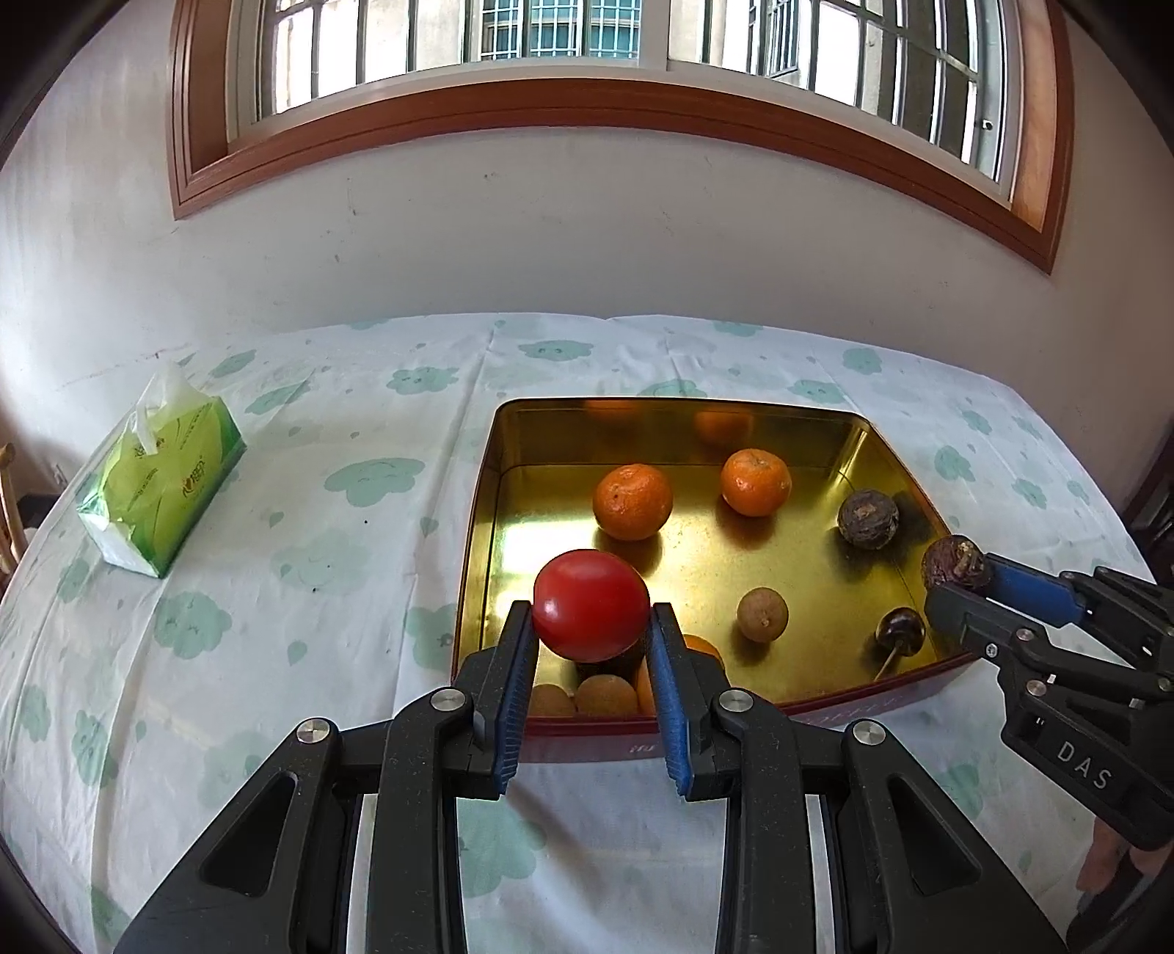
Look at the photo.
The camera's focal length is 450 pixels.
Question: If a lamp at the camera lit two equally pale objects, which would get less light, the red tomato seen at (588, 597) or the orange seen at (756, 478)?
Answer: the orange

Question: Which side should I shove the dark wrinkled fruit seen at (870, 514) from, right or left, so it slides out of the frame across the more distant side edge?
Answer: right

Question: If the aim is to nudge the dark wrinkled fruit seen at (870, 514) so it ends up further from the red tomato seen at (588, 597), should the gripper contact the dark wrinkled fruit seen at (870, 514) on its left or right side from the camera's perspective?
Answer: left

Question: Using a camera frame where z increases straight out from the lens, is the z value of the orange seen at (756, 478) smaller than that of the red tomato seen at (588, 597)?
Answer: no

